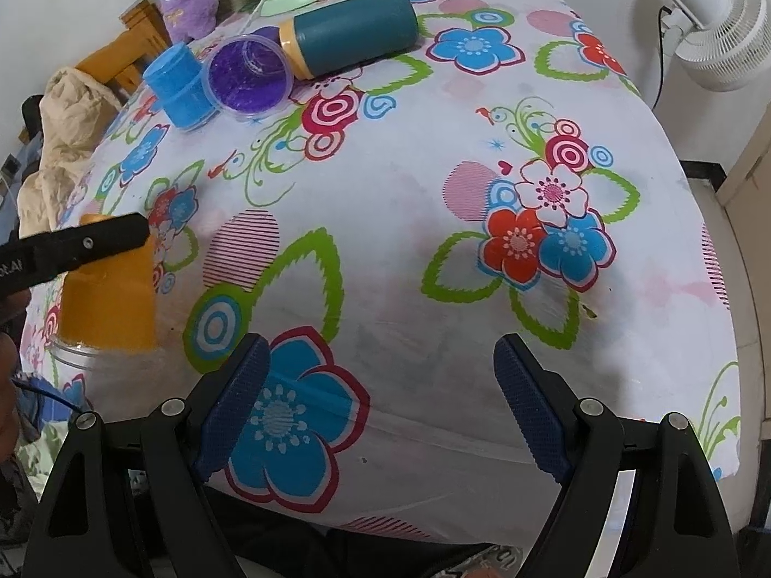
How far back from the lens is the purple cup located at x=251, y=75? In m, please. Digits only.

0.271

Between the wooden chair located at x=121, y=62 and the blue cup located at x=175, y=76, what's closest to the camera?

blue cup

